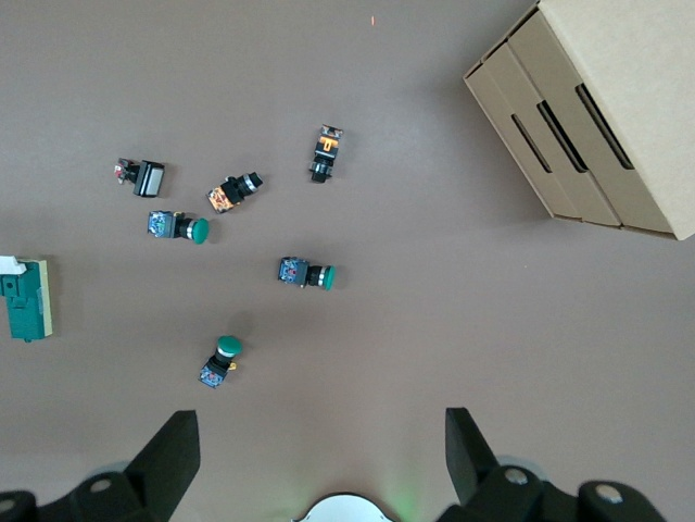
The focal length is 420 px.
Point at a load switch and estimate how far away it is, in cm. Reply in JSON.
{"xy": [24, 299], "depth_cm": 61.2}
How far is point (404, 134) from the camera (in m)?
0.596
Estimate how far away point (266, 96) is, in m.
0.589
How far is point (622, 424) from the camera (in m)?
0.676
